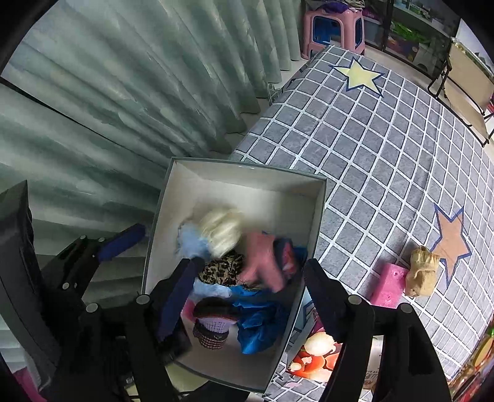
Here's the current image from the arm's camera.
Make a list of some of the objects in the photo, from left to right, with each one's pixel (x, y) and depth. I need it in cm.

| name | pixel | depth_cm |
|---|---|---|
| light blue cloth | [190, 245] | 26.2 |
| blue cloth | [259, 325] | 22.4 |
| pink cloth | [261, 264] | 21.6 |
| gray storage box | [284, 203] | 28.3 |
| blue cloth | [300, 253] | 22.6 |
| pink plastic stool | [387, 293] | 20.2 |

